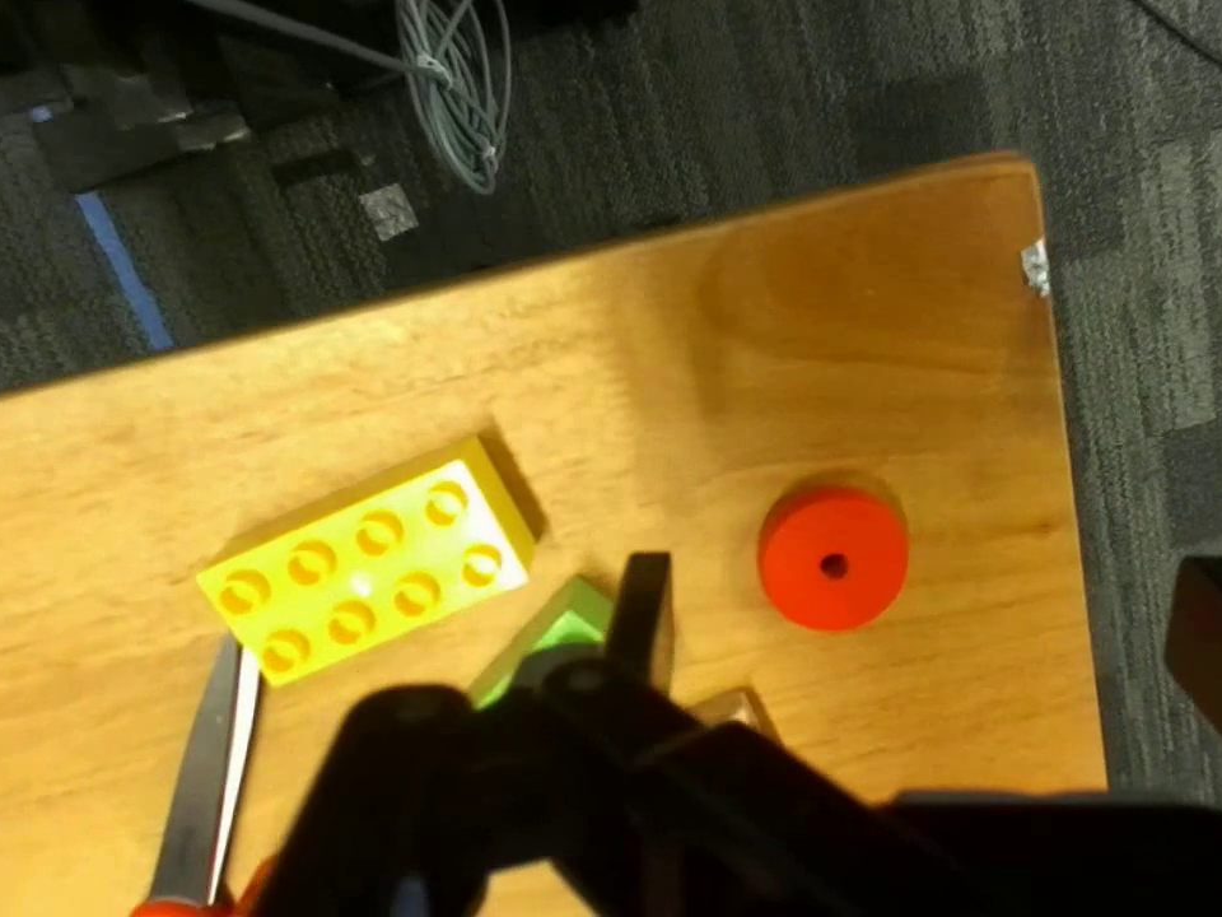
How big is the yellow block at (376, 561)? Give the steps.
True span ≈ 6.7 cm
Edges: (225, 626), (516, 502)
Span in pixels = √((516 - 225)² + (626 - 502)²) = 316 px
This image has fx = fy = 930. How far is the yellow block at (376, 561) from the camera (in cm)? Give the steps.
Distance from the camera = focal length · true span / span in pixels = 930 · 6.7 / 316 = 19.7 cm
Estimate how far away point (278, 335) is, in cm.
20.3
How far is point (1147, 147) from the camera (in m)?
1.091
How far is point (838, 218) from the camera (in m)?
0.206
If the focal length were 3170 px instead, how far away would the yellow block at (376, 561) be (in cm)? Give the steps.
Distance from the camera = focal length · true span / span in pixels = 3170 · 6.7 / 316 = 67.2 cm
